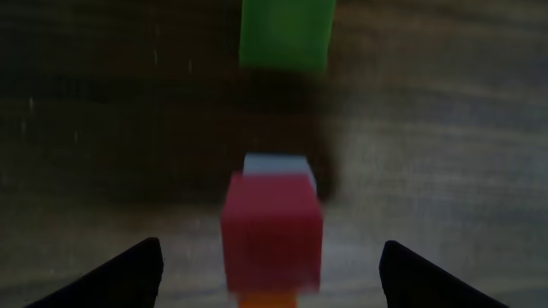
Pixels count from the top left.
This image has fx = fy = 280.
The left-right offset of the green cube located at (286, 25) with respect to the end effector is 0.004 m right.
Projected onto the approach axis, the distance from the fingertips to the green cube located at (286, 25) comes to 0.019 m.
